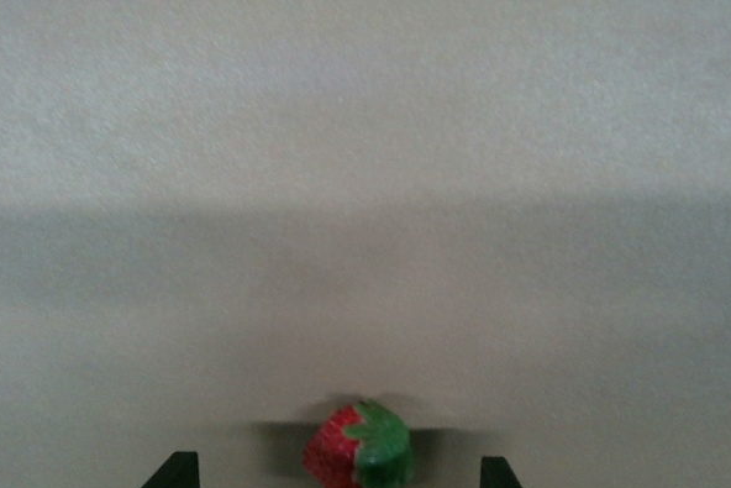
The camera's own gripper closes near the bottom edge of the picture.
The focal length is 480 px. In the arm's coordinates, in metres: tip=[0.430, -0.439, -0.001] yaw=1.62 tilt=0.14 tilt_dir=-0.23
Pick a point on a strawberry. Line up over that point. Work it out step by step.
Strawberry: pixel (359, 456)
Spot straight below the gripper: (340, 482)
Error right in the image: about 0.008 m
Error up in the image: about 0.020 m
Image right, in the arm's axes = (cos(yaw), sin(yaw)) = (cos(1.62), sin(1.62)) = (-0.049, 0.999)
Image up, in the arm's axes = (-sin(yaw), cos(yaw)) = (-0.999, -0.049)
Move = error right * image right + error up * image up = 0.008 * (-0.049, 0.999) + 0.020 * (-0.999, -0.049) = (-0.020, 0.007) m
Goal = tip + move = (0.430, -0.439) + (-0.020, 0.007) = (0.410, -0.432) m
Distance to move = sqrt((-0.020)^2 + 0.007^2) = 0.021 m
Lined up to begin with (within 0.02 m)? 0.021 >= 0.02, so no
